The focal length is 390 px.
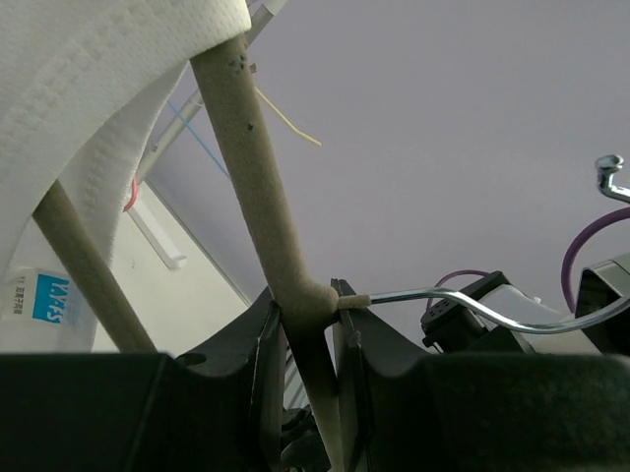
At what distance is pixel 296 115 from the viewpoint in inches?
30.44

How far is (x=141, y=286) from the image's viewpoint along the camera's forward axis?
647 mm

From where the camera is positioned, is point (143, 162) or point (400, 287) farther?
point (400, 287)

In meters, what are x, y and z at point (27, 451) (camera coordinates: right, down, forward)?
(-0.022, 0.016, 0.029)

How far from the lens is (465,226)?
72.8cm

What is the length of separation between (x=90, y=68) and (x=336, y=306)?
0.083m

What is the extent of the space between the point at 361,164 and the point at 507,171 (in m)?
0.265

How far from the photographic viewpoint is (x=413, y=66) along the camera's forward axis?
68.4 centimetres

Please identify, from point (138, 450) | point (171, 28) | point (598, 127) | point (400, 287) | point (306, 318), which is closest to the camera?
point (138, 450)

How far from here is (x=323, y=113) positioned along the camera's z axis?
2.480 feet

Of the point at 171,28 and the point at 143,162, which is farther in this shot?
the point at 143,162

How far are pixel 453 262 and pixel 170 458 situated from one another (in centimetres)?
76.8

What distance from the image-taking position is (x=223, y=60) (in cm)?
8.0

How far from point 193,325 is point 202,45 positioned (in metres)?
0.662

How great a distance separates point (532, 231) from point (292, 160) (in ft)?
1.572

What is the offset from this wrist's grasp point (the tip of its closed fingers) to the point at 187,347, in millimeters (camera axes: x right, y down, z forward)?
(-215, 163, 493)

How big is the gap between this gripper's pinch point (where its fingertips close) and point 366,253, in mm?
659

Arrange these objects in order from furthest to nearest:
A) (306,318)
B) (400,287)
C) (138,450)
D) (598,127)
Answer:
(400,287), (598,127), (306,318), (138,450)

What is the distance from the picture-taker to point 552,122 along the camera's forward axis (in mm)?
641

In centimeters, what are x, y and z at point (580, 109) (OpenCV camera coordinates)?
(43.4, -21.4, 62.4)

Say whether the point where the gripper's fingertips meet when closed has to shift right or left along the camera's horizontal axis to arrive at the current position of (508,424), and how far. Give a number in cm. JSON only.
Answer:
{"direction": "right", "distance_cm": 1.7}

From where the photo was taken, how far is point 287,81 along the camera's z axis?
0.761 metres

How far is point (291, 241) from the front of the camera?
9.9 centimetres

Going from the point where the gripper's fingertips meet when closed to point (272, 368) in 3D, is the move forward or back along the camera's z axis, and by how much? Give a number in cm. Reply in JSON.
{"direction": "back", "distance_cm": 5.8}

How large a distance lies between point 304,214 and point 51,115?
2.428 feet

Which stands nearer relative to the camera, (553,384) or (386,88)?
(553,384)

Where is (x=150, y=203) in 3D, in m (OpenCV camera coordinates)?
(-0.345, -0.076, 0.792)
